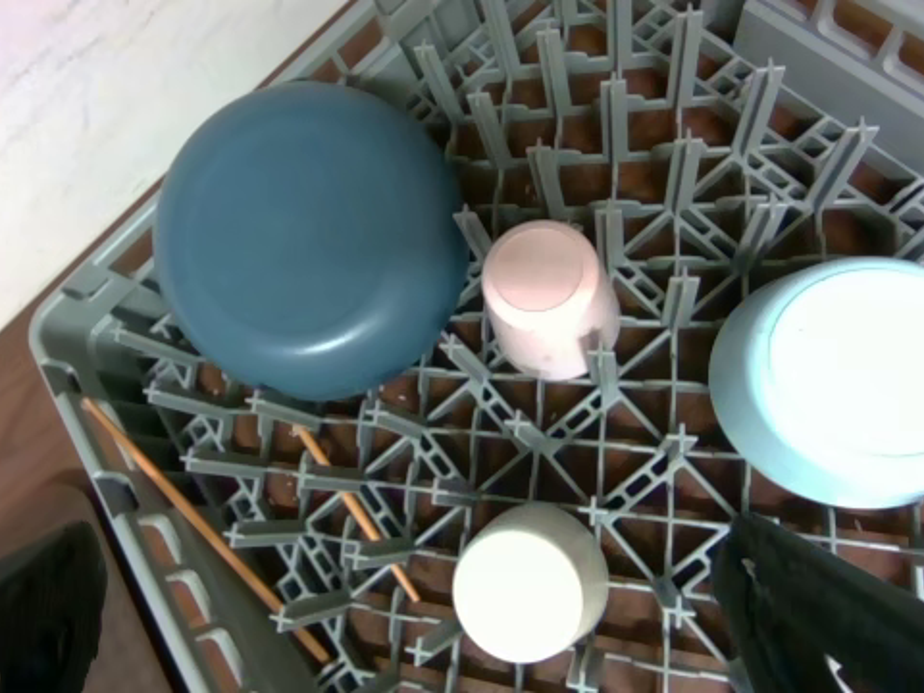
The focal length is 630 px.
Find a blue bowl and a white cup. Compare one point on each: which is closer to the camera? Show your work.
Blue bowl: pixel (310, 247), depth ~ 35.1 cm
White cup: pixel (532, 566), depth ~ 27.3 cm
Comparison: 27.3 < 35.1
Closer: white cup
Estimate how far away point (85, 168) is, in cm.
51.2
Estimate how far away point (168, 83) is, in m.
0.499
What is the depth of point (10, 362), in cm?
56.1
